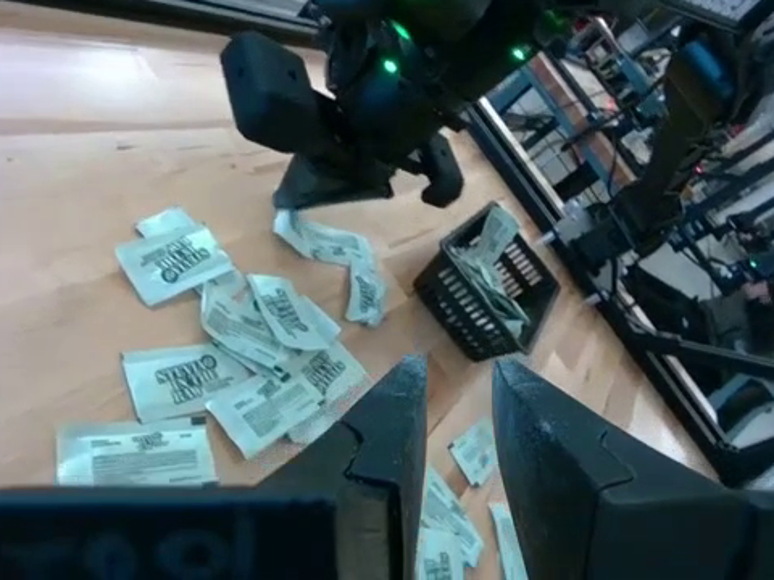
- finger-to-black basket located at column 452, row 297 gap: 12.6 inches
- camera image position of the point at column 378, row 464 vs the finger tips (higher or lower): Lower
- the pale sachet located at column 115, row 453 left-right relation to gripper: Left
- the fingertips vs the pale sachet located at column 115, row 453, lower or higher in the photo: Higher
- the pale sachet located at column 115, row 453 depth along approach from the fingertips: 3.4 inches
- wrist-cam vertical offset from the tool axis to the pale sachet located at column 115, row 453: Down: 3.3 inches
